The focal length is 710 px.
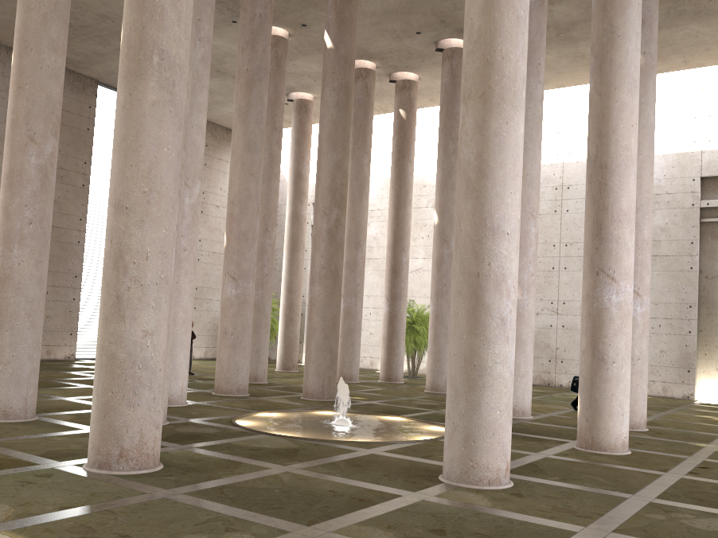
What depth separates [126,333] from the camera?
793 centimetres

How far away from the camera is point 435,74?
24.1 meters

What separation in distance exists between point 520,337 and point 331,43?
330 inches

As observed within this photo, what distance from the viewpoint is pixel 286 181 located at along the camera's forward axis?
3360cm

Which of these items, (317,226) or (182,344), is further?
(317,226)

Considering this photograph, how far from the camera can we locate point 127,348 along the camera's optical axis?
26.0ft

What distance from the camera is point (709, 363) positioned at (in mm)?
22738

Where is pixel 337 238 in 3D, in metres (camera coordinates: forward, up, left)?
(16.95, 0.73, 0.50)

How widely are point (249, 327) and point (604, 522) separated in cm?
1128

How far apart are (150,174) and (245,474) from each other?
3.61 meters

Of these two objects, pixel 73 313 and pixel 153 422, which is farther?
pixel 73 313

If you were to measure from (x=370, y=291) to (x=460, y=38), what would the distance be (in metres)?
12.3

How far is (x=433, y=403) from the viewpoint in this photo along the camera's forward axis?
17.2m

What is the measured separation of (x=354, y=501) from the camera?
23.3 feet

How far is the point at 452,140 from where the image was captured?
21.0m

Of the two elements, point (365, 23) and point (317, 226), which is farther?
point (365, 23)

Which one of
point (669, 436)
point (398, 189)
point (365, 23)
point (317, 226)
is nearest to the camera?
point (669, 436)

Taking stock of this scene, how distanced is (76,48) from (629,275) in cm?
2000

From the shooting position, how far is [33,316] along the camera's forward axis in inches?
444

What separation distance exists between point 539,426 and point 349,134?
26.9 ft

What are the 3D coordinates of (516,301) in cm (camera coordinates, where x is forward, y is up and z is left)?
(846, -39, -189)

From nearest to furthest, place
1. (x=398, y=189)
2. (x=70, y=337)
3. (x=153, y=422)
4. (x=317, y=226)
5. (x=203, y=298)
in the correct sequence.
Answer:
(x=153, y=422) < (x=317, y=226) < (x=398, y=189) < (x=70, y=337) < (x=203, y=298)

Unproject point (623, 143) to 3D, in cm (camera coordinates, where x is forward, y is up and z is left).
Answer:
(1142, 203, -429)
